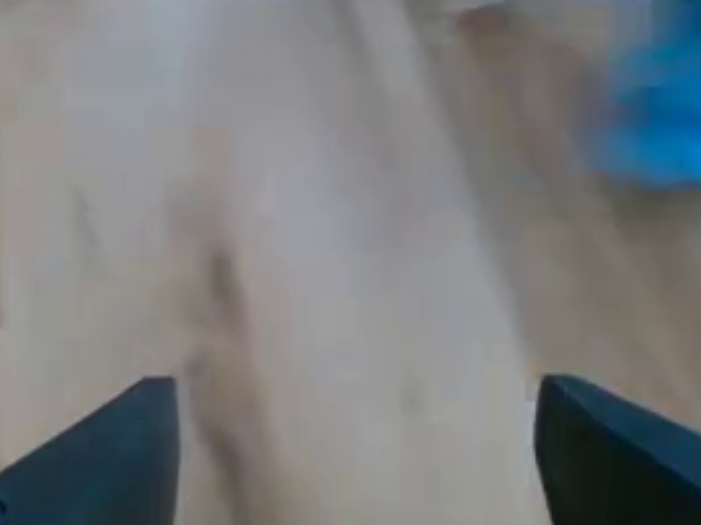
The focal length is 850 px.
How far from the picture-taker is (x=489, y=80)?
0.553ft

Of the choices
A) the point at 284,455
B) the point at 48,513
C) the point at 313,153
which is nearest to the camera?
the point at 48,513

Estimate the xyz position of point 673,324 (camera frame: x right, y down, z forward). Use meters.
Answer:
(0.054, 0.010, 0.146)

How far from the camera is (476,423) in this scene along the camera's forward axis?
0.465 ft

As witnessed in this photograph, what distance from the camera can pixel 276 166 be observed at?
0.539ft

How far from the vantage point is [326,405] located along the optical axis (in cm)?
14.5

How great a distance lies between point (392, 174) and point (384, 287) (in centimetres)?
2.3

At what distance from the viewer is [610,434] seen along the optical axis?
8.8 centimetres

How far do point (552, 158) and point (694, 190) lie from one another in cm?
2.5

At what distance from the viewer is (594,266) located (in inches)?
5.96

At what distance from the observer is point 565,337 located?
0.481ft

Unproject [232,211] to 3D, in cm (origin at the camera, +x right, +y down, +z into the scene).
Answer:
(-2.3, -1.0, 16.1)

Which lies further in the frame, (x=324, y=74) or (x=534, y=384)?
(x=324, y=74)

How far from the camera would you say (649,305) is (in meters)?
0.15

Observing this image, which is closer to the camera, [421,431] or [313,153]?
[421,431]

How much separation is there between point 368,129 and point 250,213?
28mm

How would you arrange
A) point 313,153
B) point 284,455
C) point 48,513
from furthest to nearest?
point 313,153 > point 284,455 > point 48,513

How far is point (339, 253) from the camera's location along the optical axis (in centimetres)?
15.6

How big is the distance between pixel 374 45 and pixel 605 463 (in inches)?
4.29

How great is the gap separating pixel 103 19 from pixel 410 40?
0.07 meters

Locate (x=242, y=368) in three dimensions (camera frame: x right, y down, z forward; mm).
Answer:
(-19, 19, 149)

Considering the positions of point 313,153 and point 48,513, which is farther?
point 313,153
